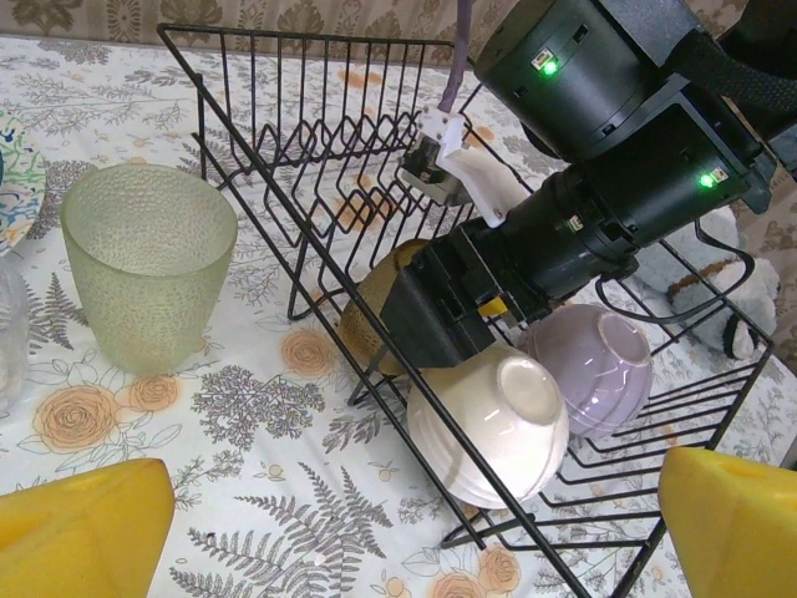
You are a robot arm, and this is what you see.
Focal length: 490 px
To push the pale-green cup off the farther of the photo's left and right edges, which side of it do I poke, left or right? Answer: left
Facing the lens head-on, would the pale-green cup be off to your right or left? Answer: right
